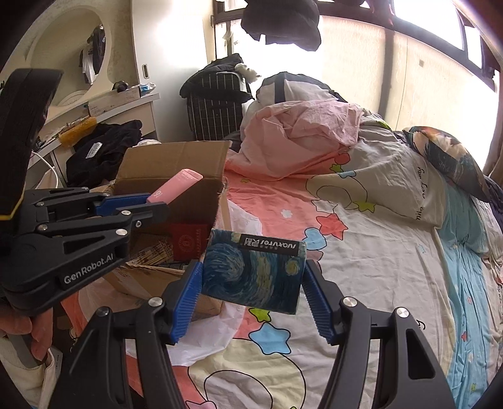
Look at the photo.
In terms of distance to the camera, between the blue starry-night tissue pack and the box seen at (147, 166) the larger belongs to the box.
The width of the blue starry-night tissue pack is four centimetres.
